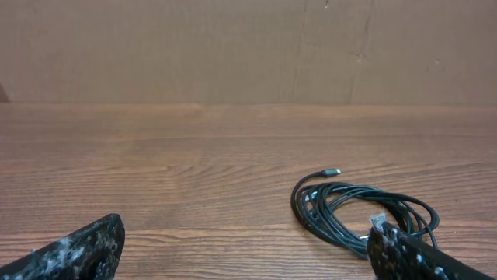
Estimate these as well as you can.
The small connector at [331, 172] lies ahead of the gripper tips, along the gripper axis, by twenty-five centimetres.
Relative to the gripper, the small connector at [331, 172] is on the right.
